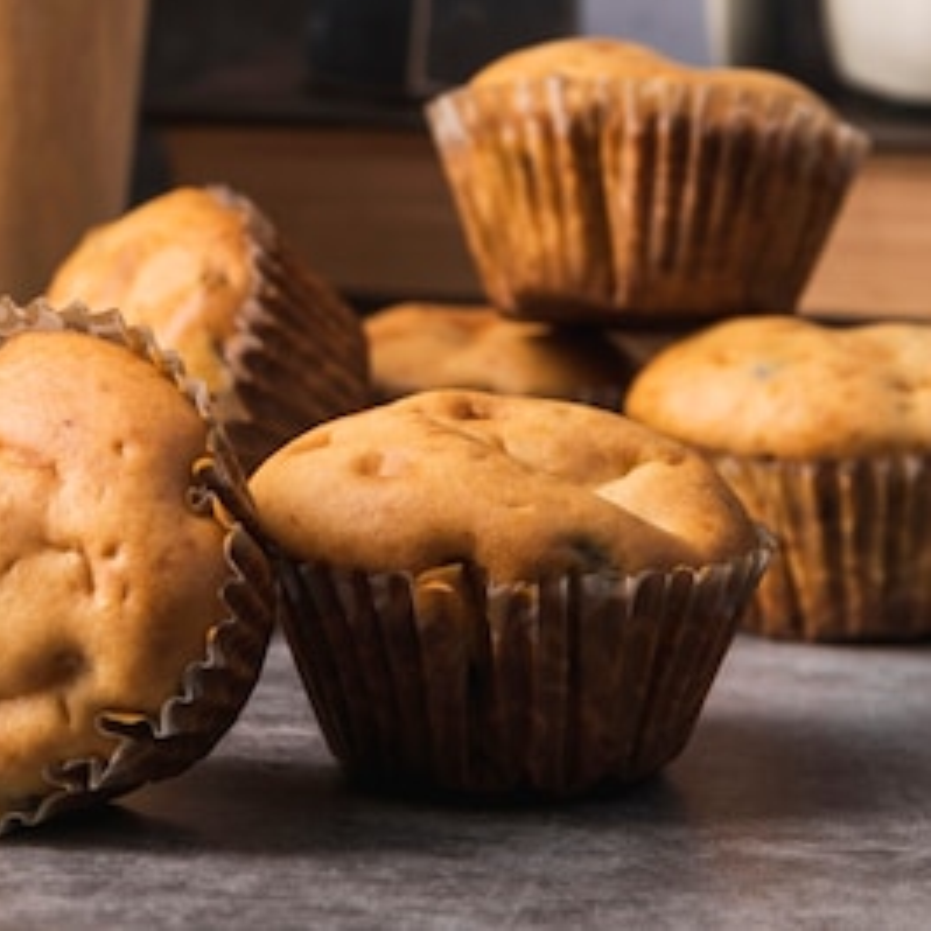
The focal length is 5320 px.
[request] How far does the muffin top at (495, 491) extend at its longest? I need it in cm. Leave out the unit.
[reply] 7.1
